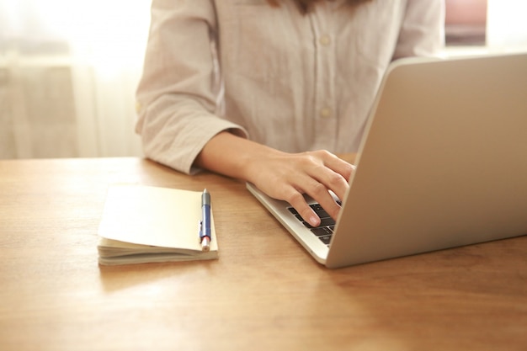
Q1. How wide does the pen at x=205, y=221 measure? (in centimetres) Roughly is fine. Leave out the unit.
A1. 1

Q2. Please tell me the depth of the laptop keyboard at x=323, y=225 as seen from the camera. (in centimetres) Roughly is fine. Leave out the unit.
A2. 109

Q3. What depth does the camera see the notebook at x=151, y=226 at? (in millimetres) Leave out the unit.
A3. 1070

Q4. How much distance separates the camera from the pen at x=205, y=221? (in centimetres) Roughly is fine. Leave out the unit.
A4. 108

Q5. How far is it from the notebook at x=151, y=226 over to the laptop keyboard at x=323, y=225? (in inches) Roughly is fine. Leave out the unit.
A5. 8

